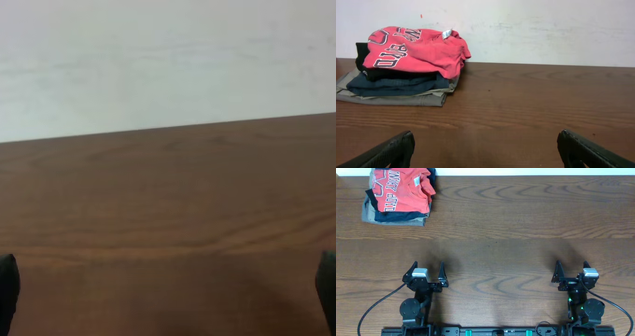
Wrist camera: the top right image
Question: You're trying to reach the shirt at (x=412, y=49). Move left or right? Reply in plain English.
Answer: Left!

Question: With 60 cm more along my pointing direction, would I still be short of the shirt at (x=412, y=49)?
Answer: No.

